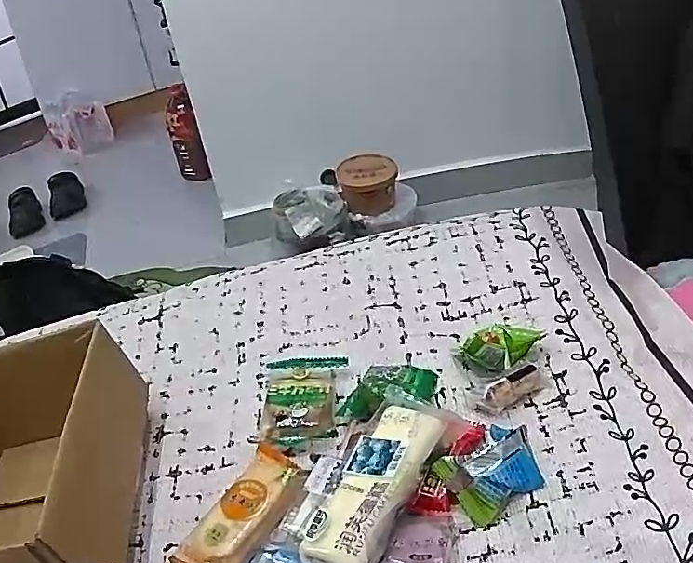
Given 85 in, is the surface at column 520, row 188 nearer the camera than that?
Yes.
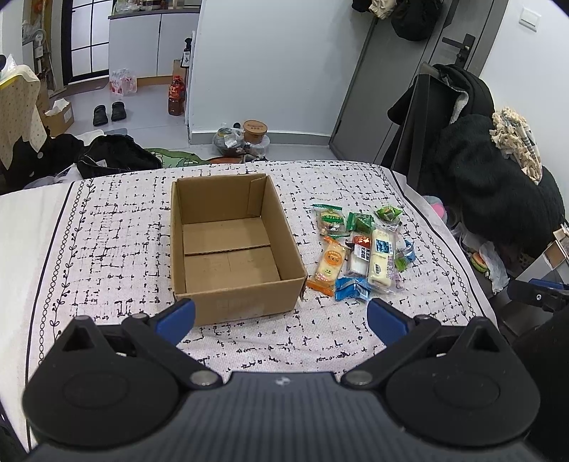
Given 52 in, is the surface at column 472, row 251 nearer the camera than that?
Yes.
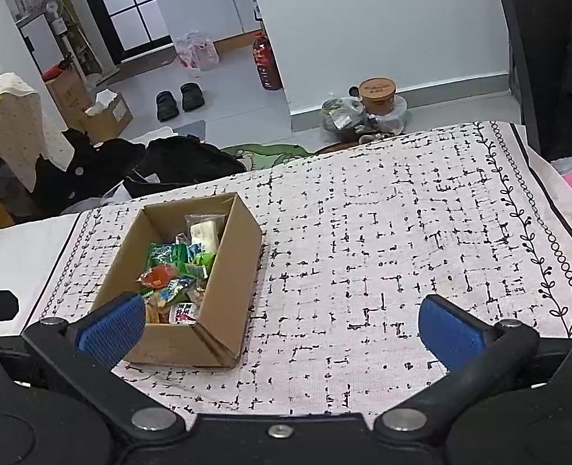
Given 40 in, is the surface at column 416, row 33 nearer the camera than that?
No.
